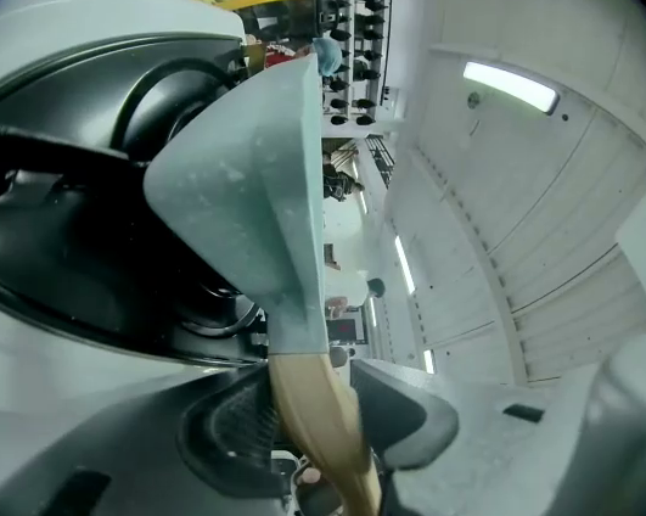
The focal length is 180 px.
Tell me if the point at [462, 138] is farther away than the point at [421, 289].
A: Yes
B: No
Answer: B
Compared with the point at [432, 236], is the point at [470, 267] closer to the camera?
A: No
B: Yes
Answer: B
In this image, which is closer: the point at [458, 205] or the point at [444, 217]?
A: the point at [444, 217]
B: the point at [458, 205]
Answer: B
What's the depth of the point at [431, 133] in this frame?
A: 4.9m
B: 2.6m
Answer: B
If I drew a straight line from the point at [470, 267] to the point at [432, 236], how long would it be?
A: 1.0m
B: 1.9m
Answer: A
